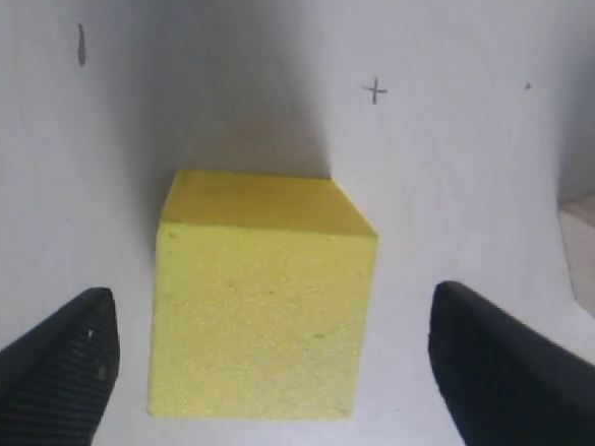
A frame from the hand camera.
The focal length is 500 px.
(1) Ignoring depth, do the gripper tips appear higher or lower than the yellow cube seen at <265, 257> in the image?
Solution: lower
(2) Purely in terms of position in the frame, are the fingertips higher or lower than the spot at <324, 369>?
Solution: higher
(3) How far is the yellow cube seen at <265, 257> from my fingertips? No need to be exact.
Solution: 2 centimetres
